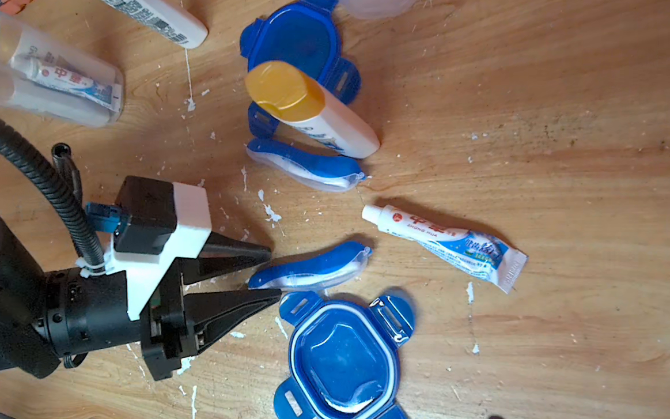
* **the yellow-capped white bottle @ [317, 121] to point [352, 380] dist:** 18.0 cm.
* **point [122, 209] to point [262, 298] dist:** 12.9 cm.
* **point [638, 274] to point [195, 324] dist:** 27.3 cm.
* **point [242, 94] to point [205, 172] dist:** 7.8 cm.
